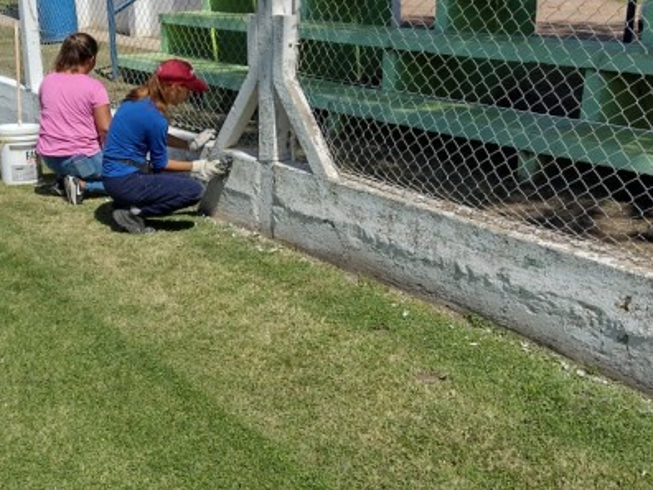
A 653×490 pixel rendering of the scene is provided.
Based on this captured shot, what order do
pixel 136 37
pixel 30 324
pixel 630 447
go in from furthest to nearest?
pixel 136 37
pixel 30 324
pixel 630 447

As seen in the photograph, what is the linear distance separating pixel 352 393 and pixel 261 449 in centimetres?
52

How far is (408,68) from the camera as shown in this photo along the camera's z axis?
571 cm

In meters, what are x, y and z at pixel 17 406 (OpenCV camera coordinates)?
(-1.18, 0.62, 3.33)

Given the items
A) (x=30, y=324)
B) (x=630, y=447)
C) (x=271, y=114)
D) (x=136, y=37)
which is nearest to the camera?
(x=630, y=447)

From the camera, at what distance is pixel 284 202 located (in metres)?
4.90

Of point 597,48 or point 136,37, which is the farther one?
point 136,37

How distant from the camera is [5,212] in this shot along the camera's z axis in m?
5.76

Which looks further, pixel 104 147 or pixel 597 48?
pixel 104 147

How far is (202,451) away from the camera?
10.1 ft

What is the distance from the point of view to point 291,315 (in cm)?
414

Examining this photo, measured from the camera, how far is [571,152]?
441 centimetres

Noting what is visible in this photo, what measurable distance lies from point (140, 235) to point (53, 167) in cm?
115

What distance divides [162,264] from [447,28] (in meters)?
2.15

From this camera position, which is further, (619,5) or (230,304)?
(619,5)

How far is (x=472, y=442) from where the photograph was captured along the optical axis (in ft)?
10.4

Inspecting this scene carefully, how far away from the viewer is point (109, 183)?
17.4ft

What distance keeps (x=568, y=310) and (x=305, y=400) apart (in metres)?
1.09

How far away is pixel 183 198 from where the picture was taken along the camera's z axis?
5352mm

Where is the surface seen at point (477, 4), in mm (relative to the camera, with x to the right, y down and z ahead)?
(893, -1437, 5477)

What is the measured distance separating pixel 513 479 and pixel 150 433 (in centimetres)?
125

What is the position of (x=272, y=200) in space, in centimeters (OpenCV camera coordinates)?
(-30, -25, 499)

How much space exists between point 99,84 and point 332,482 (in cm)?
383
